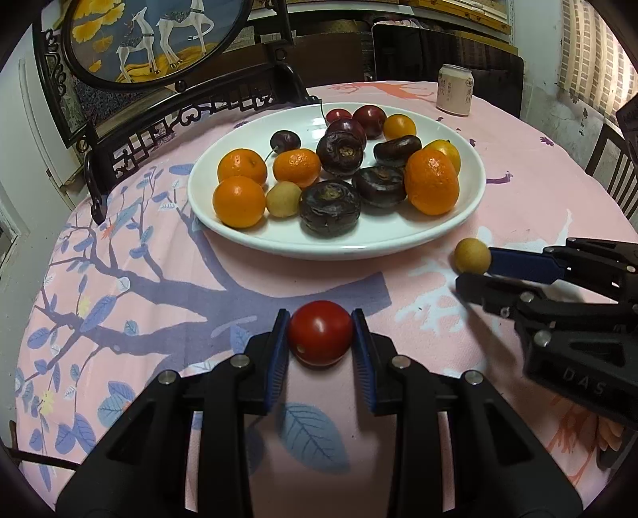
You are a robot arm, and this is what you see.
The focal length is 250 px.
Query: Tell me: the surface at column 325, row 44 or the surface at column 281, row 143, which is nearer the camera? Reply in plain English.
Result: The surface at column 281, row 143, by the look of it.
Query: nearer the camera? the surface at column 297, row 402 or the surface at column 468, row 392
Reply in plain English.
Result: Going with the surface at column 468, row 392.
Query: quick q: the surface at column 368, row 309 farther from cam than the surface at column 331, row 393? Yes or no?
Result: yes
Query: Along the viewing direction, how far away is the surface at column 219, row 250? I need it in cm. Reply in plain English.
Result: Roughly 16.9 cm from the viewpoint.
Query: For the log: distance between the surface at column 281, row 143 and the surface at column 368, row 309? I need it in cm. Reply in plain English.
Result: That's roughly 17.7 cm.
